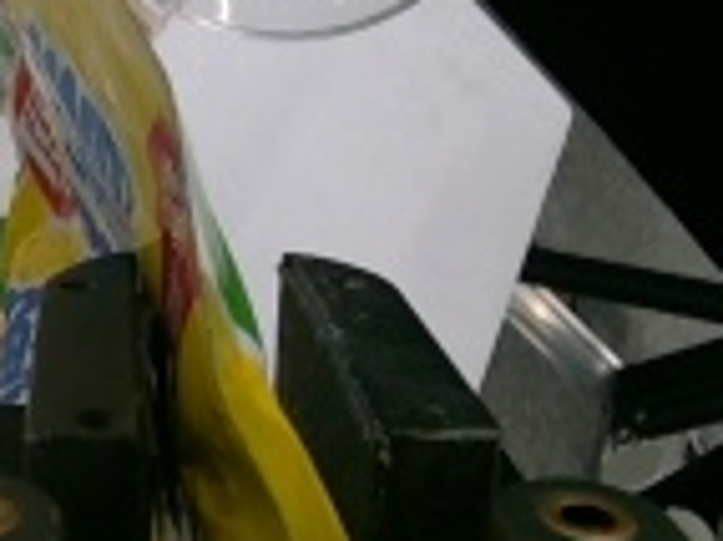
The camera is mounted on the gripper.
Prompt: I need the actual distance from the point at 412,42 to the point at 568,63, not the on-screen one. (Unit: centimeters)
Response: Roughly 101.3 centimeters in a straight line.

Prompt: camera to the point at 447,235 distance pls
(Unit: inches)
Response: 16.6 inches, roughly.

